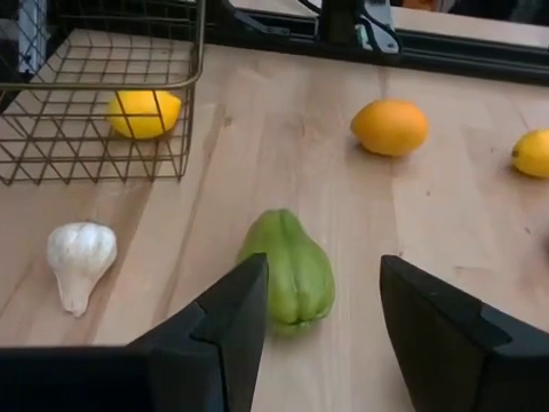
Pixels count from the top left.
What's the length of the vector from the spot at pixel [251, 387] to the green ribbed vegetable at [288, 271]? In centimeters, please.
Approximately 16.4 cm.

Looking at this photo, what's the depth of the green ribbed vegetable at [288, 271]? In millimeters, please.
Approximately 250 mm.

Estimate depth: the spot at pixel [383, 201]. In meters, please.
Approximately 0.365 m.

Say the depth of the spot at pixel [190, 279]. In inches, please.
Approximately 12.0 in.

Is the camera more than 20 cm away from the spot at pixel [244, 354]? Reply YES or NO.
NO.

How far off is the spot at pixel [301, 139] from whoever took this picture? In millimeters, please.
Approximately 416 mm.

